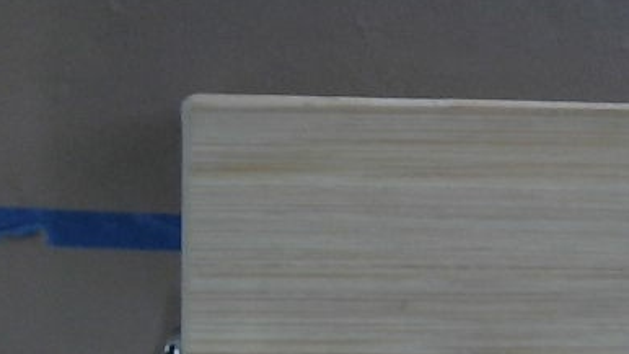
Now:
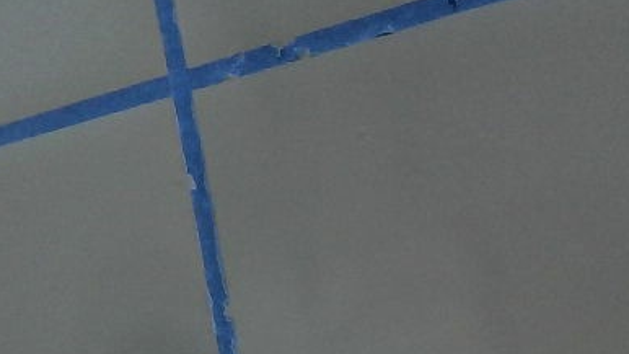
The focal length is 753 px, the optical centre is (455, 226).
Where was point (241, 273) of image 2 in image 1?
out of view
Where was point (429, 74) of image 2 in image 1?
out of view
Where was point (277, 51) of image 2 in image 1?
out of view
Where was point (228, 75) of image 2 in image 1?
out of view
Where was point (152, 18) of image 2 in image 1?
out of view
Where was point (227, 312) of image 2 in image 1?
out of view
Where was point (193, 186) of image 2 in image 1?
out of view
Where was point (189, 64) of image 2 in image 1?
out of view
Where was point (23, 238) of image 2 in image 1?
out of view
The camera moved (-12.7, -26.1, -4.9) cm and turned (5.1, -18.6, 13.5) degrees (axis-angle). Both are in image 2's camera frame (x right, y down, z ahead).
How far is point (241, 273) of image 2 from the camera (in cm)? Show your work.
Same point in image 1: out of view, so can't triangulate
Depth ≈ 32.4 cm
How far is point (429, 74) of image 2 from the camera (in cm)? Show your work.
Same point in image 1: out of view, so can't triangulate
Depth ≈ 29.9 cm
